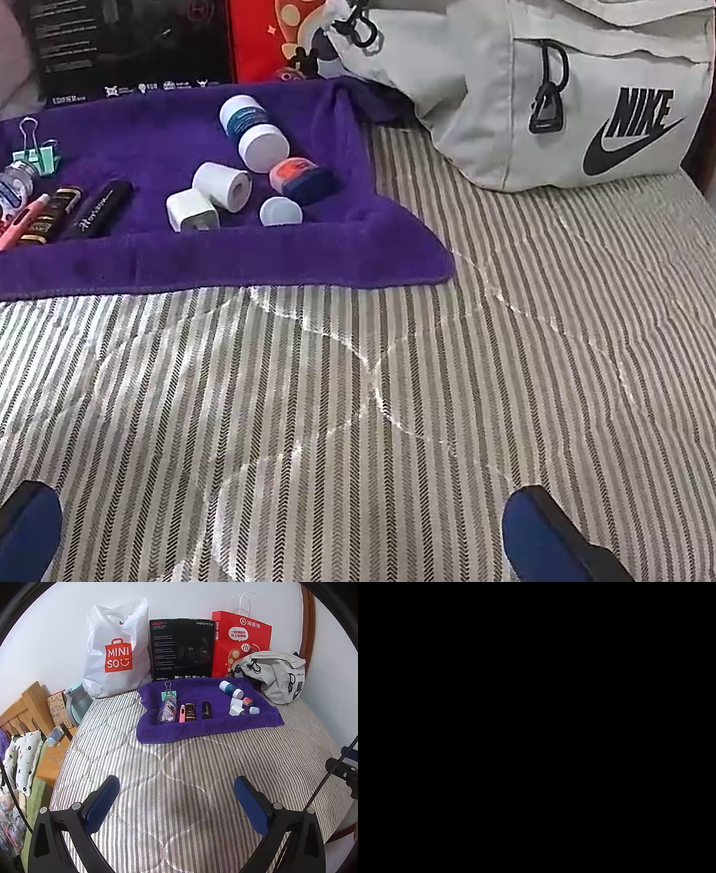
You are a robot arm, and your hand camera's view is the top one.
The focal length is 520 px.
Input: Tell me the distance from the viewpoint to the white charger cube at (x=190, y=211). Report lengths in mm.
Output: 306 mm
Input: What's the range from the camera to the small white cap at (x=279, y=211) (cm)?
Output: 31.8 cm
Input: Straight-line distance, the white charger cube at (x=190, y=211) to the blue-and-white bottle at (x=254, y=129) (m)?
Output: 0.094 m
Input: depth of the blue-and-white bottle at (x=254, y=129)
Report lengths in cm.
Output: 36.3 cm
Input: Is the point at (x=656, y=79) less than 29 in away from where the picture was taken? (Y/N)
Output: Y
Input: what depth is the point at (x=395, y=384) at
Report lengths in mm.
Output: 266 mm
